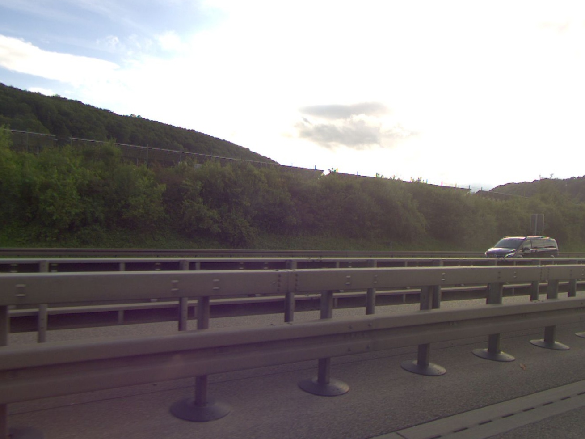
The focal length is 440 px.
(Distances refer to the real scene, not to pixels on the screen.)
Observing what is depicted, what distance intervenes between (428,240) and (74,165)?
28.1 meters

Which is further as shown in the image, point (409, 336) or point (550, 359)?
point (550, 359)

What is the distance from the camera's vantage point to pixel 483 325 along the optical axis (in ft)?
16.2

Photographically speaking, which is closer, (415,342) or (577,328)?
(415,342)

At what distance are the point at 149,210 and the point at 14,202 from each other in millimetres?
6697

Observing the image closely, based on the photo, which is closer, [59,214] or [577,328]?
[577,328]

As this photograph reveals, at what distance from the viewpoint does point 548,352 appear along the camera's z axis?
575 cm

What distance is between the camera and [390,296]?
657 cm

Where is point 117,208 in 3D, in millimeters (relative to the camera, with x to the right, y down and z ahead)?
(-10276, -625, 25546)

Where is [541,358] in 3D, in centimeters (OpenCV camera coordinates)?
(310, 166, 550)

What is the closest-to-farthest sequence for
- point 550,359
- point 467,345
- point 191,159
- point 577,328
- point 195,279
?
1. point 195,279
2. point 550,359
3. point 467,345
4. point 577,328
5. point 191,159

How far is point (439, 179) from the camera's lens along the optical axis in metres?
50.1

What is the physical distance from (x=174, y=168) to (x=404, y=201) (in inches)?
746

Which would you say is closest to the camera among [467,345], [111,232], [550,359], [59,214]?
[550,359]

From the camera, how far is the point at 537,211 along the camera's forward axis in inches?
1731

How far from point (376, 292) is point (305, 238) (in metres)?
24.7

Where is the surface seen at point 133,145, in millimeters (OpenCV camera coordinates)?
(-12008, -5361, 33166)

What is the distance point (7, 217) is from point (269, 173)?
1788cm

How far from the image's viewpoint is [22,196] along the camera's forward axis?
22.8 m

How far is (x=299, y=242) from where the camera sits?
3039 cm

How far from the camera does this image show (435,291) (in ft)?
22.1

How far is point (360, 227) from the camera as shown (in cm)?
3463

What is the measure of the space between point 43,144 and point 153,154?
300 inches
